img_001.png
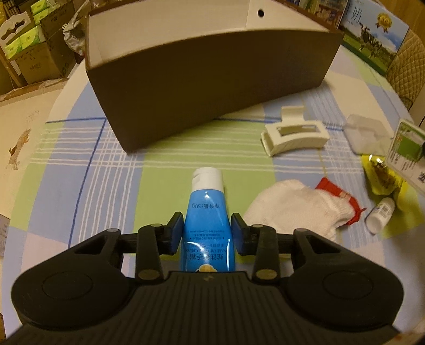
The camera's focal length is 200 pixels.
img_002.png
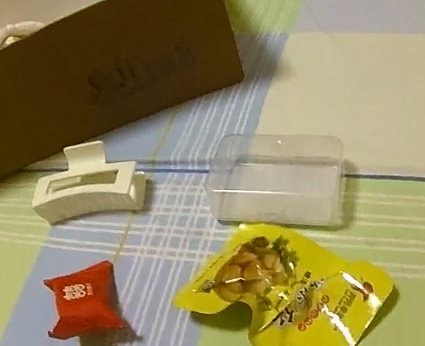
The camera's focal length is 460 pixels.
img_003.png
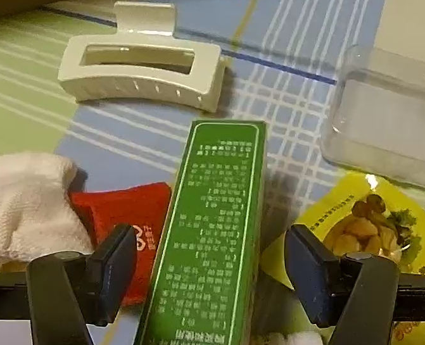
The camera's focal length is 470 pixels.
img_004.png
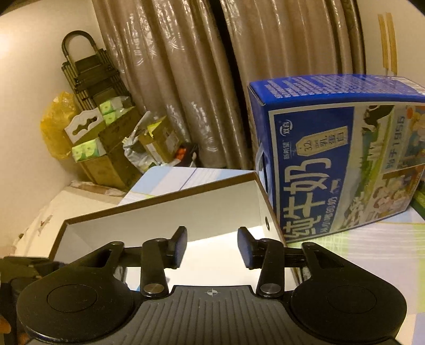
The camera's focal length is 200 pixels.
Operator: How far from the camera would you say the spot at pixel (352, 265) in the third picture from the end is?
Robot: 25.4 cm
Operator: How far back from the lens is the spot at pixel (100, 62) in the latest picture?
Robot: 133.4 cm
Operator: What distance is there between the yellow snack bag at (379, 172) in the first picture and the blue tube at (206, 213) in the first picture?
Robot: 24.7 cm
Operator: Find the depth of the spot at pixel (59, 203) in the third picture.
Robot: 20.3 cm
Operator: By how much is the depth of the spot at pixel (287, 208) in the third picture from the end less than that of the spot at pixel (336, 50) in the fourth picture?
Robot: 40.0 cm
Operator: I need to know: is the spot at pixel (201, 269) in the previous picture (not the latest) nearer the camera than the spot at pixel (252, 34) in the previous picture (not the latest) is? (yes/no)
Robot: yes
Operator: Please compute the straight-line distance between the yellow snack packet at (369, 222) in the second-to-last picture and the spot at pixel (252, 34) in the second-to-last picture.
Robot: 12.6 cm
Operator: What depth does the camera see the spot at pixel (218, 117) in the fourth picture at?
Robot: 134.9 cm
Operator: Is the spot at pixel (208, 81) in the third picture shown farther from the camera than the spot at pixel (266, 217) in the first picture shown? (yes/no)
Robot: yes
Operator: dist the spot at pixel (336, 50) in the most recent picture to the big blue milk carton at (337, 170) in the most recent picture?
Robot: 99.0 cm
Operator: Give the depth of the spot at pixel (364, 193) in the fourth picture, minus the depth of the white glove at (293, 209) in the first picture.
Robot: 5.5 cm
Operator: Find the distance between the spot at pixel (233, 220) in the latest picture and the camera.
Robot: 30.7 cm
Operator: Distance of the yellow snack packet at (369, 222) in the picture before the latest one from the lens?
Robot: 20.6 cm
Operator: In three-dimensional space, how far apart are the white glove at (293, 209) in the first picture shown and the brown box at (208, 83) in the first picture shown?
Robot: 14.3 cm
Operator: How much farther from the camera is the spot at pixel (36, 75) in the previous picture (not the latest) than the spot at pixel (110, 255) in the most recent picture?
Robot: 19.5 cm
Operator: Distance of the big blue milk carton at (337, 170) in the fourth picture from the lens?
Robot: 19.0 cm
